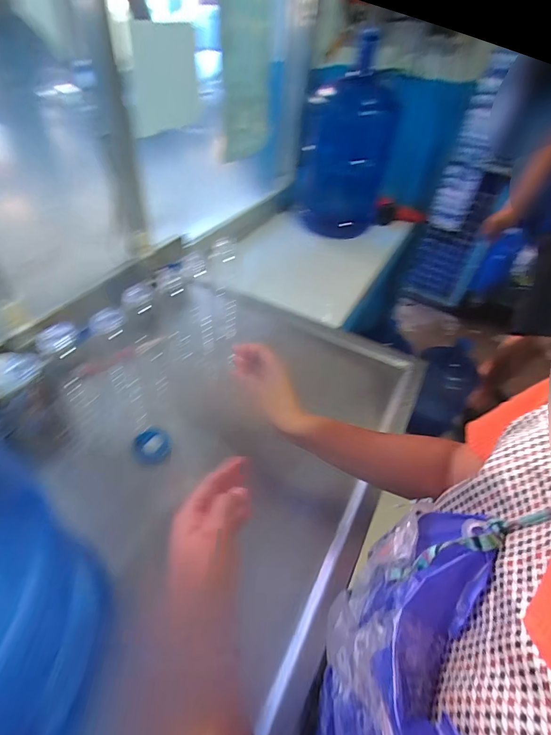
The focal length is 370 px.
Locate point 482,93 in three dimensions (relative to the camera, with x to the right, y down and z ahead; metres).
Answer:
(0.870, -1.149, 1.566)

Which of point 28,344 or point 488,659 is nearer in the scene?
point 488,659

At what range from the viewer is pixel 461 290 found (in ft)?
7.66

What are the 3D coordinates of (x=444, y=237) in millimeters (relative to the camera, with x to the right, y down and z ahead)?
(961, -742, 2122)

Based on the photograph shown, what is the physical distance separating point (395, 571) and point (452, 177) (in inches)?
81.47

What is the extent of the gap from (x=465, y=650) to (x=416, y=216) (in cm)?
145.1

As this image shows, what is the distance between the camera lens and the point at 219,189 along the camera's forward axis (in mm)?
1045

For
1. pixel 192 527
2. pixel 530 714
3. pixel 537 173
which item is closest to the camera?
pixel 530 714

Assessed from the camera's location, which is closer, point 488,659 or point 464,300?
point 488,659

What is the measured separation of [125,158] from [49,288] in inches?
11.51

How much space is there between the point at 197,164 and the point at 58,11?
996 millimetres

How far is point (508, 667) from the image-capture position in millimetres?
175

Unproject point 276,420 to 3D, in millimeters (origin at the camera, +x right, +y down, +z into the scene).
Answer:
(1, 70, 498)

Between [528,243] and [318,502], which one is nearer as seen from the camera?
[318,502]

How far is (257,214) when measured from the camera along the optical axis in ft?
4.04

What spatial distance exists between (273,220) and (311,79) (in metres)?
0.41

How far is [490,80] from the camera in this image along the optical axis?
152.4 cm

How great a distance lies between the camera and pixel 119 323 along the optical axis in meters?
0.49

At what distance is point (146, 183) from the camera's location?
968 millimetres

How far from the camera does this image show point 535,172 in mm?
1461

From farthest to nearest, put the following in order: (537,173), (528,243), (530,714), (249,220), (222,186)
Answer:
(528,243) > (537,173) > (249,220) > (222,186) > (530,714)

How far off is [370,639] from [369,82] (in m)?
1.17

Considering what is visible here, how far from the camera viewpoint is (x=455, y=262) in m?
2.24
